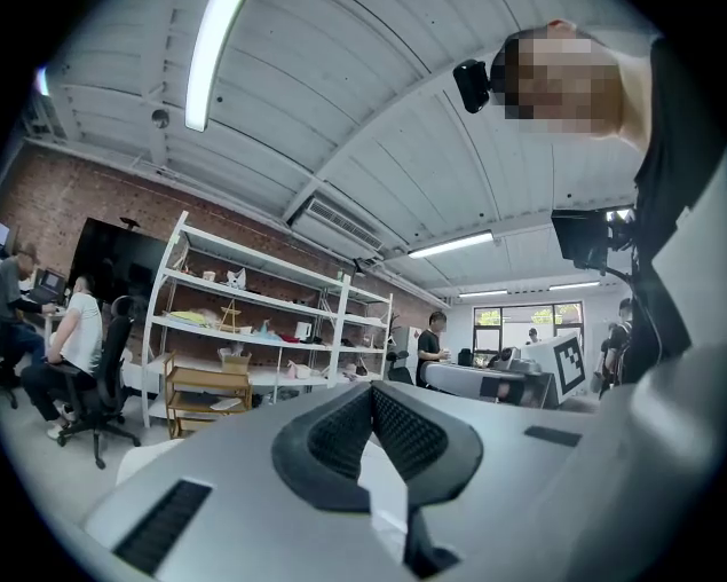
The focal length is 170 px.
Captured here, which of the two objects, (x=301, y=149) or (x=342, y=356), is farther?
(x=342, y=356)

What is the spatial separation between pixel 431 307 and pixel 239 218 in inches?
206.32

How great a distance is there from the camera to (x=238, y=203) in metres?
1.819

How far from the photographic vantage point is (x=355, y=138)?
1.107 m

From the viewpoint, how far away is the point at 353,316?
2.432 metres

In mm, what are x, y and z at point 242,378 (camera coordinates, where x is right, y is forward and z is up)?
(-1044, 1217, -749)

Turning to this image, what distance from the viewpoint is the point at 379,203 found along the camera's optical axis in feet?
6.789

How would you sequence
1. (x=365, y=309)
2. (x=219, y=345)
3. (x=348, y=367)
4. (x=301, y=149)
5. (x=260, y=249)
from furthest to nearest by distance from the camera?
1. (x=365, y=309)
2. (x=348, y=367)
3. (x=260, y=249)
4. (x=219, y=345)
5. (x=301, y=149)

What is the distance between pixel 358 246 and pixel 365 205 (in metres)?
0.647

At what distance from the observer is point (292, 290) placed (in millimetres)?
2381

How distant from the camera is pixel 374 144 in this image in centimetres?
129.2

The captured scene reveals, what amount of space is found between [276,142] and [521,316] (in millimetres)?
6529

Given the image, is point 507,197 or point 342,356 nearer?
point 507,197

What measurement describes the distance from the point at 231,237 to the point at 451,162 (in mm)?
2617

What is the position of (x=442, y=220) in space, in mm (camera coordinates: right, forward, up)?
(1080, 2161, 972)

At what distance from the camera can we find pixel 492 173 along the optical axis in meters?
1.264

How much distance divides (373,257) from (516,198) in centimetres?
226.6

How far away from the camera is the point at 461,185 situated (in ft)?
4.999

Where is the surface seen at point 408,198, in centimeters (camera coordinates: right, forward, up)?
(53.1, 190.2, 110.9)

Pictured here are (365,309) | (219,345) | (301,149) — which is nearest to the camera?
(301,149)

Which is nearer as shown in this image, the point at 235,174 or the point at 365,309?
the point at 235,174

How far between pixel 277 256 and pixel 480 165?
8.574 ft

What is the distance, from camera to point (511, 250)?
2357 mm
